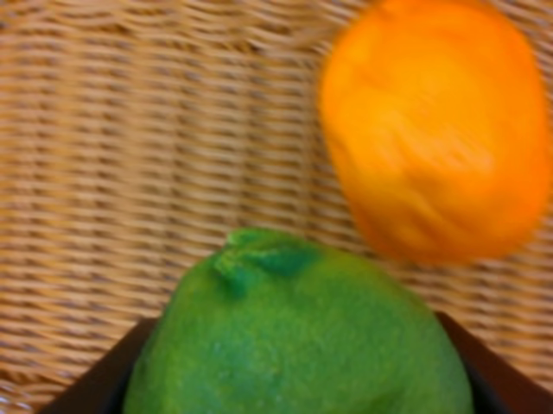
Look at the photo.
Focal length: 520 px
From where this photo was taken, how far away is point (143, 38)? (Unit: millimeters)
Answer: approx. 206 millimeters
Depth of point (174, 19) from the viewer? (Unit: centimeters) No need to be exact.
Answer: approx. 20 centimeters
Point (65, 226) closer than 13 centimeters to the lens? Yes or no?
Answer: no
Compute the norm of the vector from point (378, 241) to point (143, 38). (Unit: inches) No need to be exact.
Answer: approx. 5 inches
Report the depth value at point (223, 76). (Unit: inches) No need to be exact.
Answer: approx. 8 inches
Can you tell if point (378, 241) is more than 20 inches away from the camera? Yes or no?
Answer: no
